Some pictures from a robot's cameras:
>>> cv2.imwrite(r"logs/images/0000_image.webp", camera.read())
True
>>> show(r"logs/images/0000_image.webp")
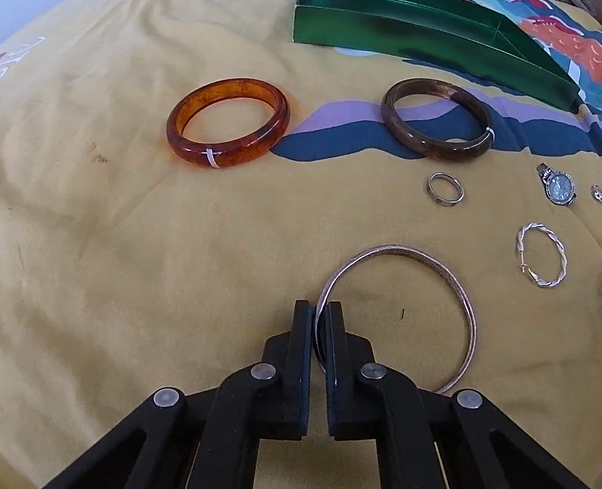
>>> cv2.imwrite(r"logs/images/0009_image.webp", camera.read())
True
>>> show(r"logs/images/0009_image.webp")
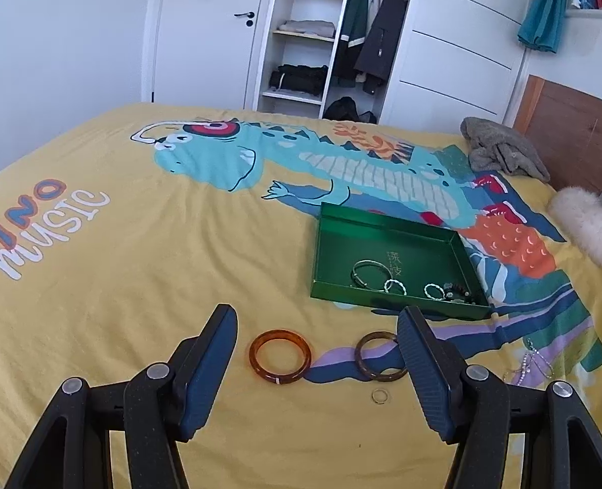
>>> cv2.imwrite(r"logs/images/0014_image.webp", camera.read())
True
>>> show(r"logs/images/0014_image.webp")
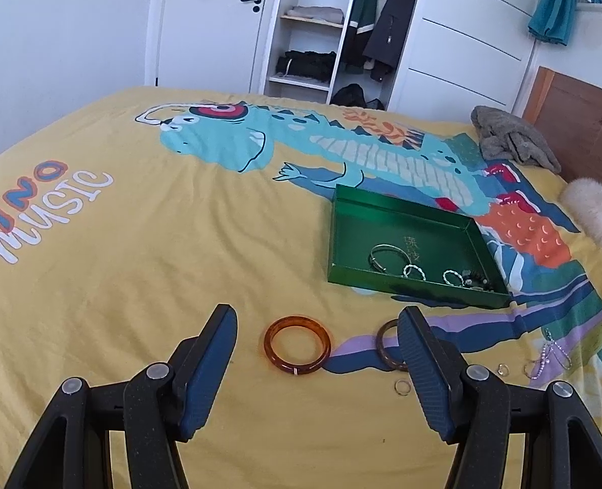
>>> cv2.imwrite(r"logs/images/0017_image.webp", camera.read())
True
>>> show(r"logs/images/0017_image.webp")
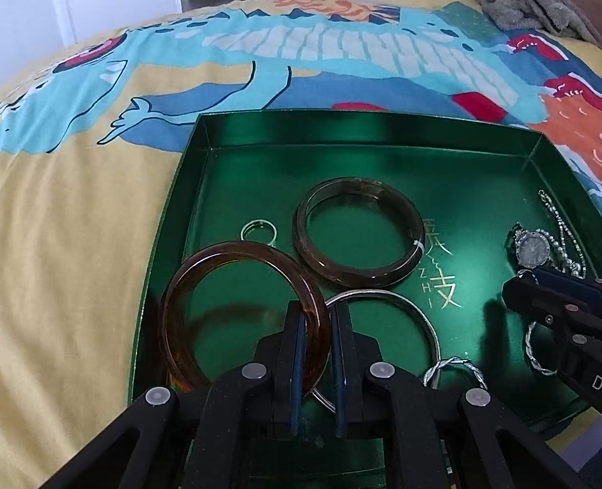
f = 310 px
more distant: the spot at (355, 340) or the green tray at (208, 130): The green tray at (208, 130)
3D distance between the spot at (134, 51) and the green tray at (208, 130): 38.2 centimeters
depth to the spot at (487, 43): 43.4 centimeters
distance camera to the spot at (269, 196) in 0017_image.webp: 19.8 centimeters
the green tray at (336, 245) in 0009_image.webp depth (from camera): 55.7 centimeters
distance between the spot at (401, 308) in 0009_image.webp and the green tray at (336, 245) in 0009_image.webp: 16.8 centimeters
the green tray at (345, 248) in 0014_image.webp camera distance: 48.7 centimeters
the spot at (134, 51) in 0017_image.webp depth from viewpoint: 40.3 centimeters
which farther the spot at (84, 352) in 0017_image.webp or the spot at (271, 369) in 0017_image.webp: The spot at (84, 352) in 0017_image.webp
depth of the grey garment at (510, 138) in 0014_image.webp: 81.7 centimeters
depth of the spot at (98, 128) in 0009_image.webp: 87.1 centimeters
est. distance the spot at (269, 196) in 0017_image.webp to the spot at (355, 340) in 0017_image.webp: 12.5 centimeters
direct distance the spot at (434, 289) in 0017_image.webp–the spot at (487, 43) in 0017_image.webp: 57.5 centimeters
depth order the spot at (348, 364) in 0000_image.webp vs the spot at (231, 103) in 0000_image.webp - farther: The spot at (231, 103) in 0000_image.webp
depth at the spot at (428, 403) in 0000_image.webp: 6.8 centimeters
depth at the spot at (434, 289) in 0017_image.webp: 16.0 centimeters
